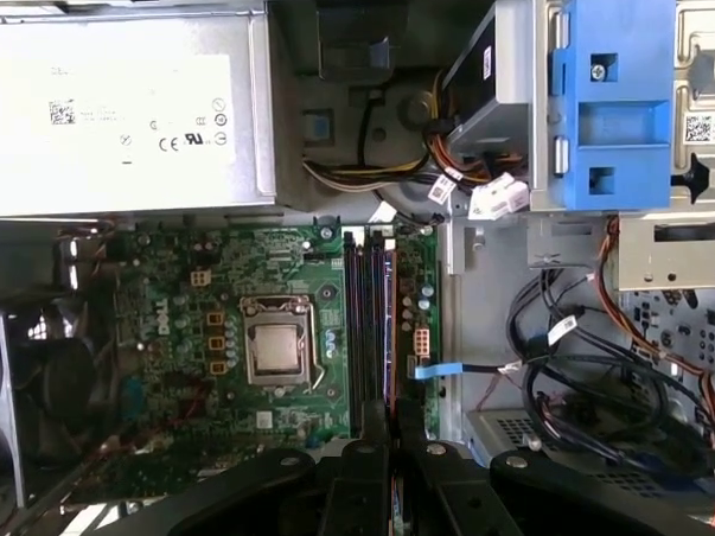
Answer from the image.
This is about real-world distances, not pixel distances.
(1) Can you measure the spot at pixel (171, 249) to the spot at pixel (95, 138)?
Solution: about 0.155 m
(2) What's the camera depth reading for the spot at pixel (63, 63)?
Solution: about 0.188 m
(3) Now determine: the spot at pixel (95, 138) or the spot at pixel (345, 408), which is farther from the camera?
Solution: the spot at pixel (345, 408)
